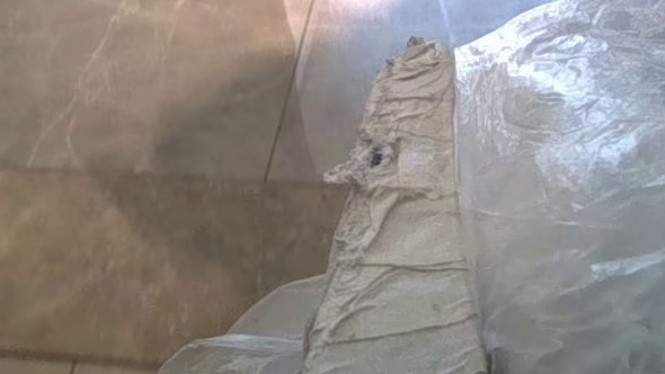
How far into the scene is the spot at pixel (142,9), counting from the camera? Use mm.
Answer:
1183mm
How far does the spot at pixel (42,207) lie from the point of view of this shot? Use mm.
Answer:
954mm
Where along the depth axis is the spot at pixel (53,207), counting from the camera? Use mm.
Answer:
952mm
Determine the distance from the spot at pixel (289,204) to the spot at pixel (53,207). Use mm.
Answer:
297mm
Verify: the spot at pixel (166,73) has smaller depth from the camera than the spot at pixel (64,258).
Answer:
no
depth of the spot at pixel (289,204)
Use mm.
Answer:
920mm
